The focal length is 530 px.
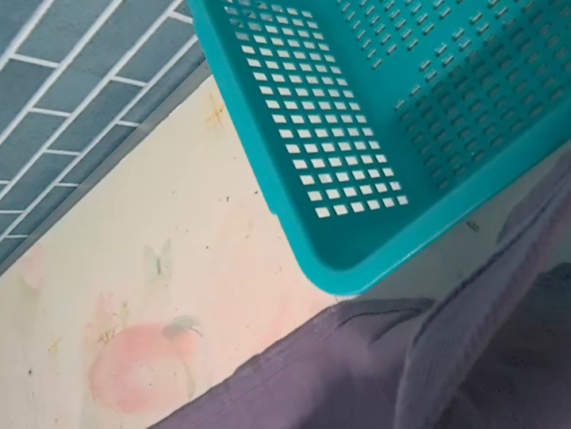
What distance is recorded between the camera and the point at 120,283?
0.59m

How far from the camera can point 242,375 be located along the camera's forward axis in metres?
0.47

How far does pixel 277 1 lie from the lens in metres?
0.39

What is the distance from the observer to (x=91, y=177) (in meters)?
0.62

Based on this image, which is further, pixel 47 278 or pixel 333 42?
pixel 47 278

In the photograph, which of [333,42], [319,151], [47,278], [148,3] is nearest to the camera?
[319,151]

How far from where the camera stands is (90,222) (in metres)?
0.63

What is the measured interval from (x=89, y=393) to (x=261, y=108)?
41.3 centimetres

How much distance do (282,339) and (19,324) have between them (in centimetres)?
41.4

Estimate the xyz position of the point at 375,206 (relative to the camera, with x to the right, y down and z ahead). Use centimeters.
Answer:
(5.8, -0.5, 32.8)

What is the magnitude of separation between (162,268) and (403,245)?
34.1cm

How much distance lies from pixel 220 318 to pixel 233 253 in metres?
0.05

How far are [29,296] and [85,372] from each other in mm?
136

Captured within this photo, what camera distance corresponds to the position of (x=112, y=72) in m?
0.52

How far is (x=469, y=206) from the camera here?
0.23 m

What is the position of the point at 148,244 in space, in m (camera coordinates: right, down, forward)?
(-0.124, 0.024, 0.560)

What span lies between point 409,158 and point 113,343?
0.38 m

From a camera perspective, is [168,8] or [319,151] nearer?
[319,151]

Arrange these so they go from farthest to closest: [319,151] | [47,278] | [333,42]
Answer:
[47,278]
[333,42]
[319,151]

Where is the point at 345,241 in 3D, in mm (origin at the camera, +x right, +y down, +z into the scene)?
(36, 14, 299)

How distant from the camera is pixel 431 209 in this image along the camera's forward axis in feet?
0.78

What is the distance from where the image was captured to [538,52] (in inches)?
11.84
